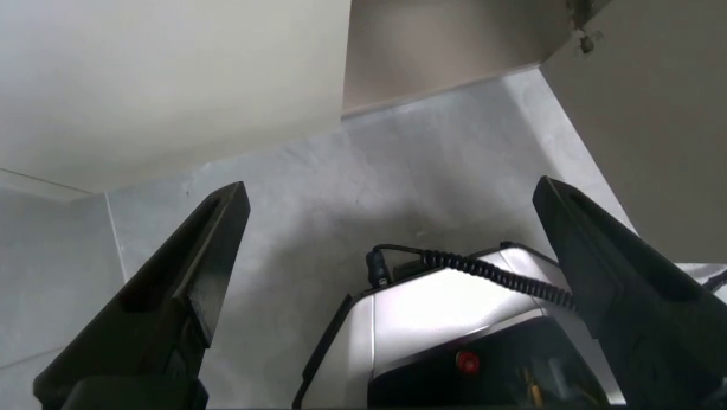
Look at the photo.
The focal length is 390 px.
### What's the distance from my viewpoint to point [26, 330]?
a) 1617mm
b) 1039mm
c) 667mm
d) 429mm
d)

### Kindly provide the distance between the grey floor at [341, 170] and point [420, 212].
a) 171mm
b) 104mm
a)

### Need the camera-distance difference: point [425, 37] minus point [398, 398].
a) 156mm
b) 311mm
a)

### Depth estimate for the grey floor at [341, 170], please.
a) 729mm
b) 167mm
c) 349mm
d) 1523mm
a)

### Point [670, 203] is how far from the camera?
a) 532mm
b) 1156mm
a)

### Distance of point [420, 212] from the lens?
a) 371mm
b) 523mm
c) 1038mm
d) 736mm
d)

### what is distance between point [670, 203] and point [398, 398]
a) 460mm
b) 280mm
a)

